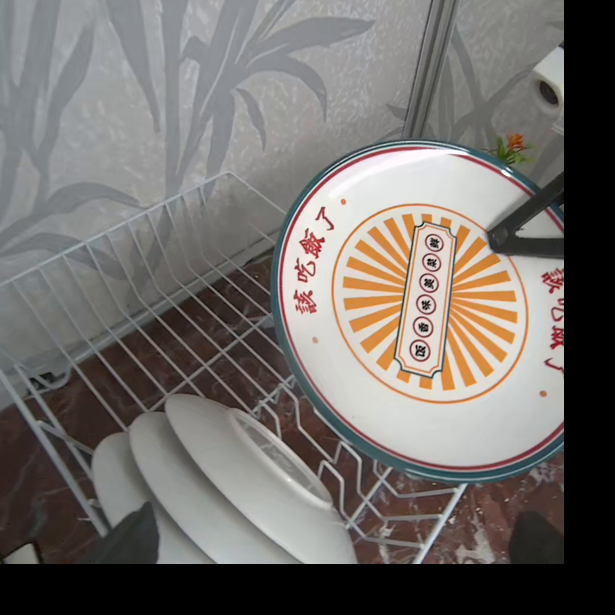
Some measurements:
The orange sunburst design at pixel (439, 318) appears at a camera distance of 25.0 cm.
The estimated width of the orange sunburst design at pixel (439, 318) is 12.4 cm.
